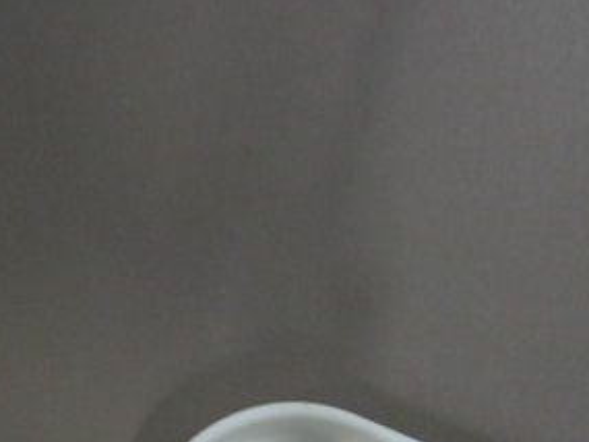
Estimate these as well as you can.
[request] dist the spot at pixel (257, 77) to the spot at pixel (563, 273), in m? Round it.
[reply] 0.08 meters
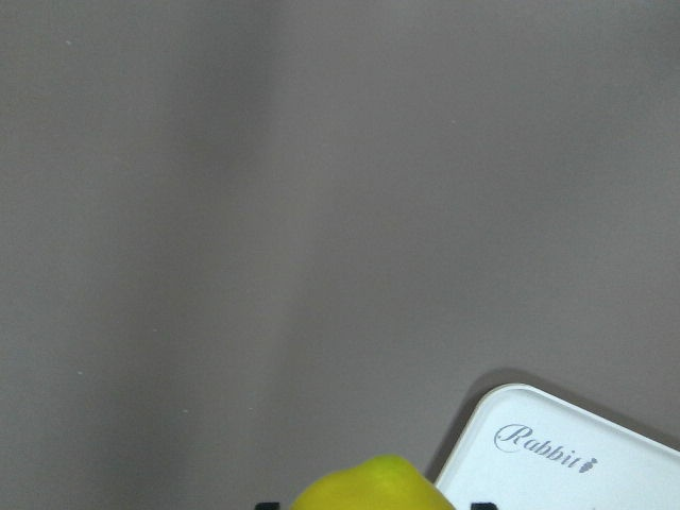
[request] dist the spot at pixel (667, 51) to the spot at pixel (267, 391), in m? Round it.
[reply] 0.40 meters
